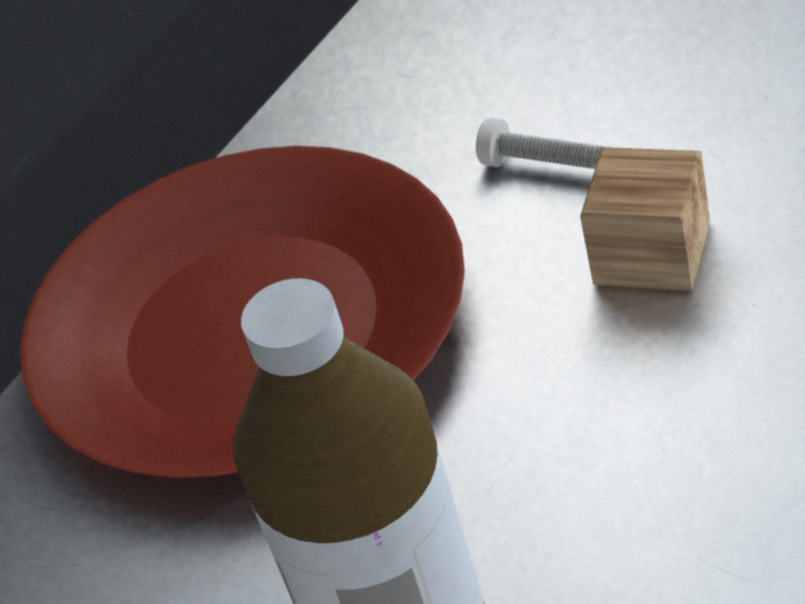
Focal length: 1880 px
If I'm looking through this camera, how far away is the bolt located at (530, 147)? Tell me briefly.
That's 0.884 meters.
If I'm looking through this camera, how far away is the cube located at (646, 218)? Tell me briefly.
That's 0.793 meters.
If I'm looking through this camera, how far away is the plate located at (185, 281)? Tell me briefly.
That's 0.884 meters.
If I'm looking through this camera, how far away is the bottle located at (344, 463)? Tell me briefly.
That's 0.601 meters.
